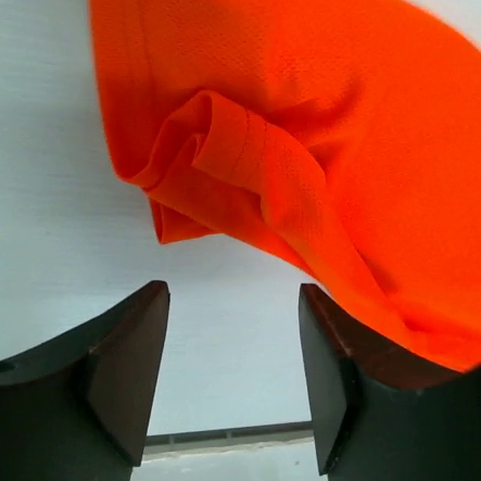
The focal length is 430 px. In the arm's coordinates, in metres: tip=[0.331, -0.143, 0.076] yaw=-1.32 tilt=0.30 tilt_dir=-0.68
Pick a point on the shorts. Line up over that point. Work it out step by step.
Shorts: pixel (396, 175)
Where the gripper would land: (215, 218)
Offset right in the image ≈ 0.084 m
Offset up in the image ≈ 0.007 m
Image right, in the arm's axes = (cos(yaw), sin(yaw)) = (cos(-1.32), sin(-1.32)) = (0.248, -0.969)
Image up, in the arm's axes = (-sin(yaw), cos(yaw)) = (0.969, 0.248)
Move = offset right × image right + offset up × image up = 0.084 × (0.248, -0.969) + 0.007 × (0.969, 0.248) = (0.028, -0.080) m
New position = tip + move = (0.331, -0.143) + (0.028, -0.080) = (0.359, -0.223) m
Length of the move = √(0.028² + (-0.080)²) = 0.085 m
Lined up to begin with (within 0.02 m)? 0.085 ≥ 0.02, so no
